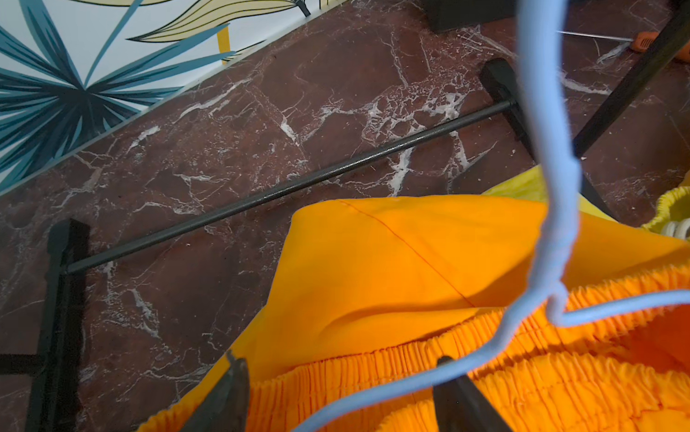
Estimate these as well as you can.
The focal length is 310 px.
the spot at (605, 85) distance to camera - 15.3 inches
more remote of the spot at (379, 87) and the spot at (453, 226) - The spot at (379, 87)
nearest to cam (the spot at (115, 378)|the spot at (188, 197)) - The spot at (115, 378)
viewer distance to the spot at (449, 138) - 15.3 inches
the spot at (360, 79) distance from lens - 17.1 inches
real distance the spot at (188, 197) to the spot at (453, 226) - 13.5 inches
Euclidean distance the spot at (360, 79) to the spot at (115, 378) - 17.5 inches
